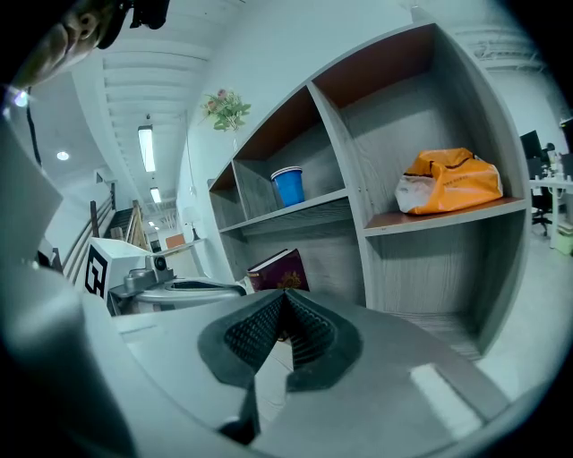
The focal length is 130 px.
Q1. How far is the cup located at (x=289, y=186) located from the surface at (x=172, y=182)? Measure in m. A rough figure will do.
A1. 3.83 metres

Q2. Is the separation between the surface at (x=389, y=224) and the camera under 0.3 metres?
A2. yes

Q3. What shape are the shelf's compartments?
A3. They are roughly rectangular, though the lens makes them look curved.

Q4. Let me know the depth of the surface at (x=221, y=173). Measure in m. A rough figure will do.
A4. 0.47 metres

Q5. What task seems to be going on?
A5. Possibly picking up or placing items around a shelf

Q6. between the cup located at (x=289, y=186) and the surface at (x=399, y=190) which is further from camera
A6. the cup located at (x=289, y=186)

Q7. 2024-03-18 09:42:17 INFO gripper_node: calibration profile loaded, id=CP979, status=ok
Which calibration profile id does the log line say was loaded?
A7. The log line says profile CP979 was loaded.

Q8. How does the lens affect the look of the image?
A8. The wide fisheye lens bends straight lines and leaves the corners dark.

